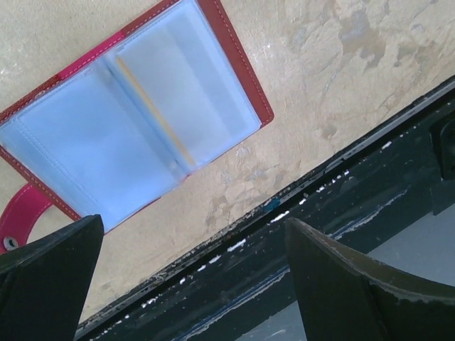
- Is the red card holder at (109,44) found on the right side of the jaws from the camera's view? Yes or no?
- No.
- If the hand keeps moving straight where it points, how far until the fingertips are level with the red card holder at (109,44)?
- Approx. 3.6 inches.
